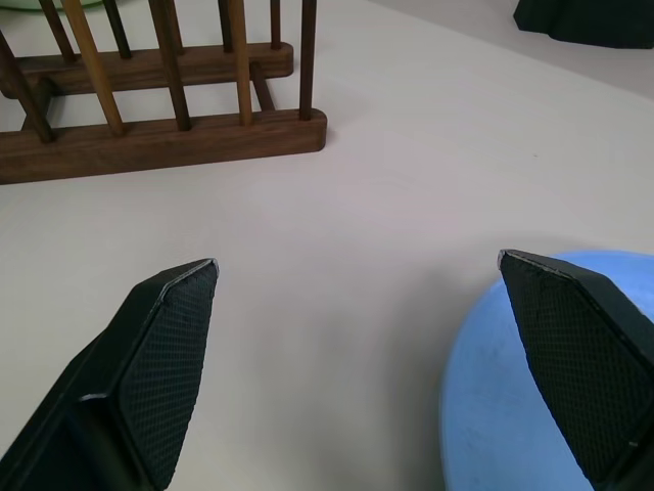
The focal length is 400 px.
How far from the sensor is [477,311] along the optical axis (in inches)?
6.00

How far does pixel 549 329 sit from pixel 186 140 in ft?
0.695

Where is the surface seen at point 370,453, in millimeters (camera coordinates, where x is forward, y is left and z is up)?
(143, -17, -73)

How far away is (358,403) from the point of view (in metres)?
0.153

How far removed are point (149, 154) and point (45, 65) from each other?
0.124 meters

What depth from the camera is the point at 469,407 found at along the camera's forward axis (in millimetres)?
137

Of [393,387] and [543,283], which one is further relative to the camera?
[393,387]

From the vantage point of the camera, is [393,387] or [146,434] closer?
[146,434]

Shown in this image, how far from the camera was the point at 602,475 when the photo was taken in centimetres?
6.5

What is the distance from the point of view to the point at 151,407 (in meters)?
0.064

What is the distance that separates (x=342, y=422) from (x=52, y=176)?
0.206 m

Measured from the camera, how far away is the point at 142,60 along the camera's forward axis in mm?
289

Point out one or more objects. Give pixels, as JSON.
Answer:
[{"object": "blue plate", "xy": [536, 399]}]

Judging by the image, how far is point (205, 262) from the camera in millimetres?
97

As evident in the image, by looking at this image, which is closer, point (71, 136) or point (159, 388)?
point (159, 388)

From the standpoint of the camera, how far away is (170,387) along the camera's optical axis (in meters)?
0.071

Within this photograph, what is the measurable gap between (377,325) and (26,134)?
0.215 meters

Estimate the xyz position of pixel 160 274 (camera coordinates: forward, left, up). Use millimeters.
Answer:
(83, 33, -5)
